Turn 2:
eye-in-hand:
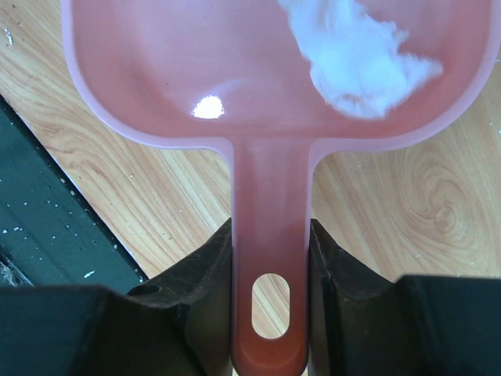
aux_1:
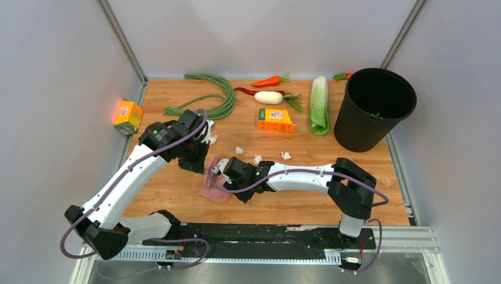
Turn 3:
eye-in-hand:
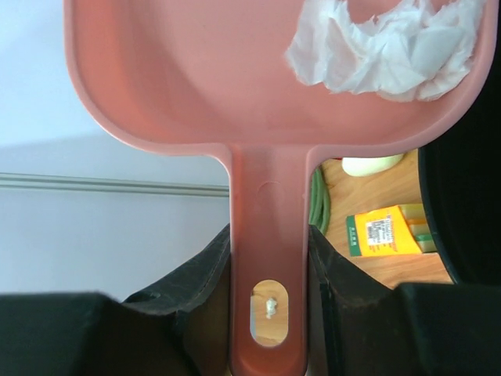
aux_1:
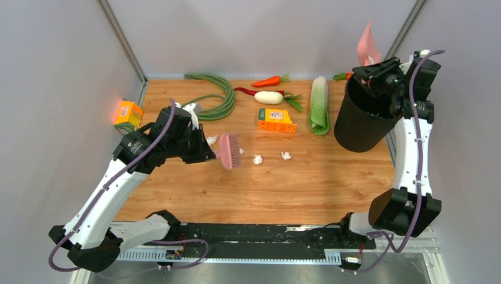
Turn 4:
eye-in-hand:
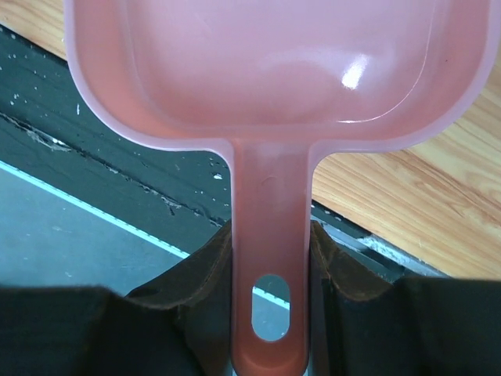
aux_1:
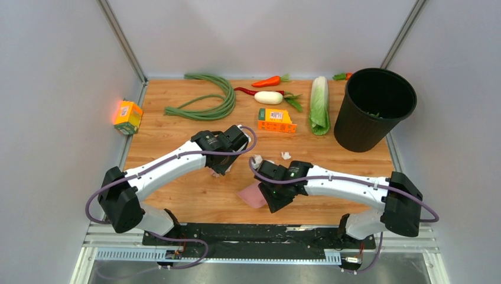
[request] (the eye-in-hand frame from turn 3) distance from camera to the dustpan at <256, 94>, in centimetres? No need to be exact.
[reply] 13
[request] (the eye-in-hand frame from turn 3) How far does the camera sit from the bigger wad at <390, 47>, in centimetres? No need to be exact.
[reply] 11
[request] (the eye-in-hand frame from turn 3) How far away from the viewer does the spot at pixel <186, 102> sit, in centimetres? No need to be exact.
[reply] 13
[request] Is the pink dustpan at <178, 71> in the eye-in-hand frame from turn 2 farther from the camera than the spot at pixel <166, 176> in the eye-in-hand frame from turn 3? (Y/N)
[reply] N
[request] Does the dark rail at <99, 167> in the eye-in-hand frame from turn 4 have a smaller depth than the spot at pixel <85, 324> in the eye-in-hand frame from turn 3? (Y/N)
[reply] N
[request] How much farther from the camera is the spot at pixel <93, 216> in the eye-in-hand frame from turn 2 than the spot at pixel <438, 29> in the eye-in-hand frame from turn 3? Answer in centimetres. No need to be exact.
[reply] 8
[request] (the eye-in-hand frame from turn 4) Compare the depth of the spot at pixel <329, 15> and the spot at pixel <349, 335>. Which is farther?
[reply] spot at pixel <329, 15>
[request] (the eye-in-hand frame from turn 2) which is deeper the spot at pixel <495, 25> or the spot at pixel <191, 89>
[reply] spot at pixel <191, 89>
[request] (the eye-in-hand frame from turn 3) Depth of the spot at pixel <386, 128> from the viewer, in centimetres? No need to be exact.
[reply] 12
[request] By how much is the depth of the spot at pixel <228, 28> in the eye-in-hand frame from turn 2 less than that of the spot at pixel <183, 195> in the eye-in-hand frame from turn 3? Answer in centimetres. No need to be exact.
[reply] 97
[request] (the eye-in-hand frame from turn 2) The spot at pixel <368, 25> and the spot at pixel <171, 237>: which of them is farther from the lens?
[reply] spot at pixel <171, 237>
